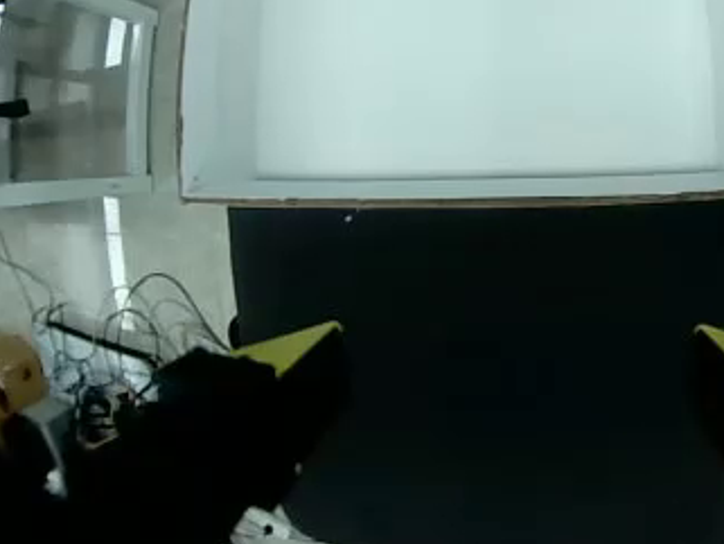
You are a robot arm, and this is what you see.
Input: is point (488, 430) more distant from the lens than point (558, 134)
Reply YES or NO.
Output: YES.
Input: Which is further off, point (179, 138) or point (443, 373)? Answer in a sentence.
Output: The farther one is point (443, 373).
Input: Is the distance from the camera to point (163, 353) smaller than the distance from the camera to point (490, 452)? Reply YES or NO.
Output: NO.
